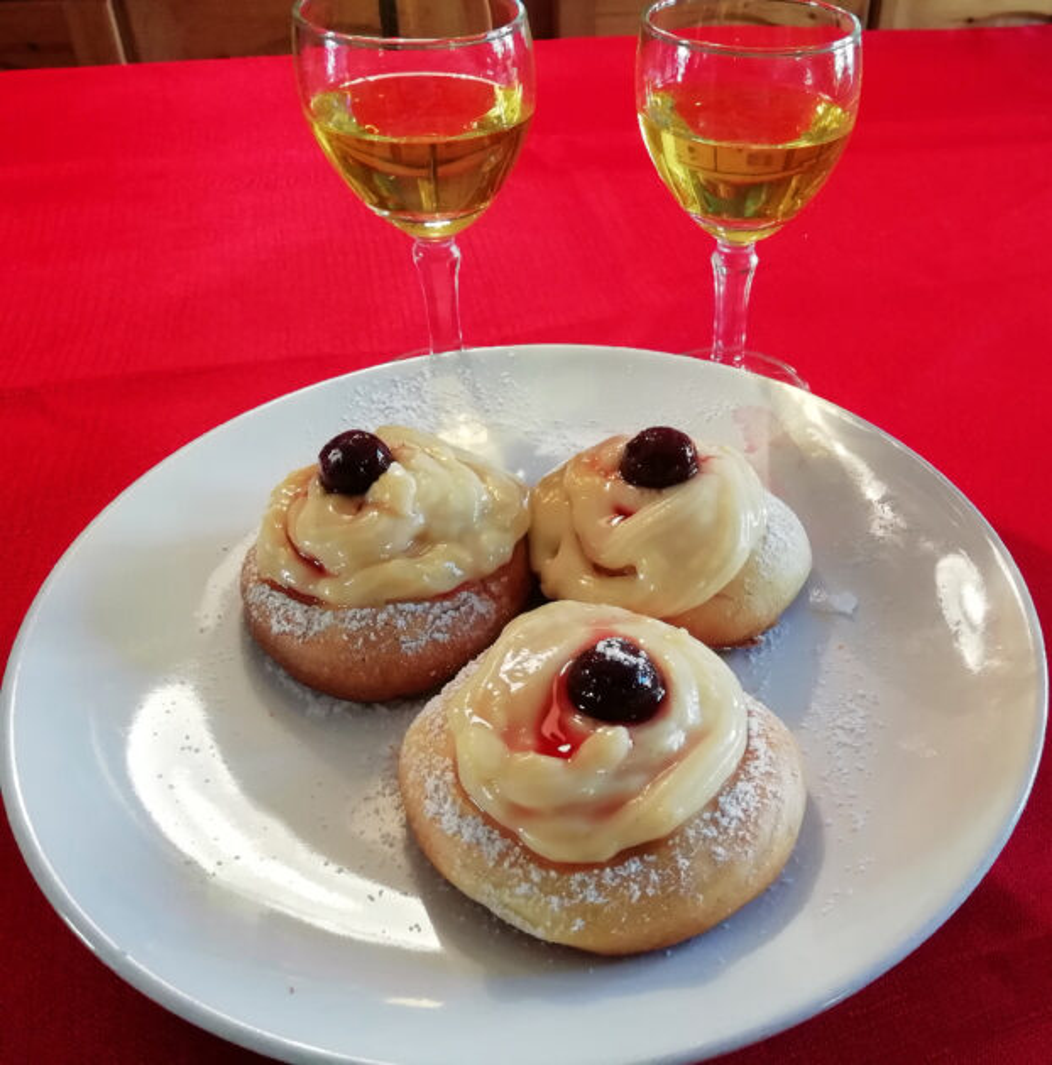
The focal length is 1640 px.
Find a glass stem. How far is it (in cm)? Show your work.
Location: (731, 300)
Edge pixels: (728, 360), (734, 244)
Apparent size = sqrt((734 - 728)**2 + (360 - 244)**2) = 116 px
Real size ~ 3.9 cm
Depth = focal length * real size / apparent size = 1640 * 3.9 / 116 = 55.1 cm
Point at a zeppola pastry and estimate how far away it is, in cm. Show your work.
Location: (602, 781)
Edge pixels: (406, 737), (799, 825)
Apparent size = sqrt((799 - 406)**2 + (825 - 737)**2) = 403 px
Real size ~ 8.9 cm
Depth = focal length * real size / apparent size = 1640 * 8.9 / 403 = 36.2 cm
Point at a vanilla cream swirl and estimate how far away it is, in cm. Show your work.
Location: (606, 754)
Edge pixels: (454, 737), (745, 737)
Apparent size = 745 - 454 = 291 px
Real size ~ 6.4 cm
Depth = focal length * real size / apparent size = 1640 * 6.4 / 291 = 36.1 cm
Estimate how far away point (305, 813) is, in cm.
38.9
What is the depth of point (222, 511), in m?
0.468
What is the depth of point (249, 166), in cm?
69.6
